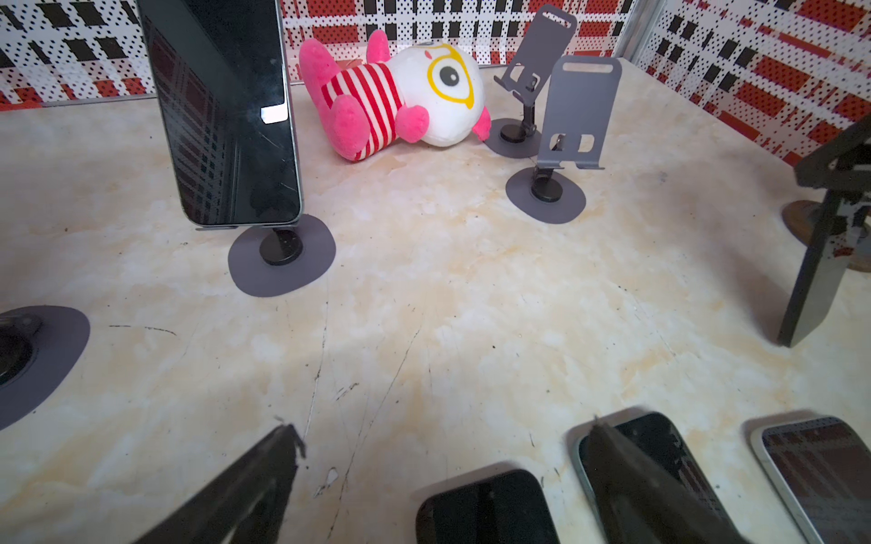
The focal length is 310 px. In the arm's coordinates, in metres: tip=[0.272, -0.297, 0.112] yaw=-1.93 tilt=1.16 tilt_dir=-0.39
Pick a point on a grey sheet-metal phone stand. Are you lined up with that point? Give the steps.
Grey sheet-metal phone stand: pixel (515, 138)
Going straight down, the gripper lands at: (425, 490)
Gap right in the picture ~ 0.102 m
Gap up in the picture ~ 0.337 m
Picture right, in the arm's axes = (cos(yaw), sin(yaw)) = (cos(-1.93), sin(-1.93)) = (-0.352, -0.936)
Picture up, in the arm's axes = (-sin(yaw), cos(yaw)) = (0.936, -0.352)
Move = gap right * picture right + gap up * picture up = 0.102 * (-0.352, -0.936) + 0.337 * (0.936, -0.352) = (0.280, -0.214) m
New position = tip + move = (0.272, -0.297) + (0.280, -0.214) = (0.552, -0.511) m
Length of the move = sqrt(0.280**2 + (-0.214)**2) = 0.352 m
Lined up (within 0.02 m)? 0.352 >= 0.02, so no
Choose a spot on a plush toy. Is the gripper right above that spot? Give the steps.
Plush toy: pixel (413, 97)
Going straight down, the gripper lands at: (425, 490)
Gap right in the picture ~ -0.024 m
Gap up in the picture ~ 0.306 m
Picture right, in the arm's axes = (cos(yaw), sin(yaw)) = (cos(-1.93), sin(-1.93)) = (-0.352, -0.936)
Picture up, in the arm's axes = (-sin(yaw), cos(yaw)) = (0.936, -0.352)
Move = gap right * picture right + gap up * picture up = -0.024 * (-0.352, -0.936) + 0.306 * (0.936, -0.352) = (0.295, -0.085) m
New position = tip + move = (0.272, -0.297) + (0.295, -0.085) = (0.567, -0.382) m
Length of the move = sqrt(0.295**2 + (-0.085)**2) = 0.307 m
Lined up (within 0.02 m)? 0.307 >= 0.02, so no
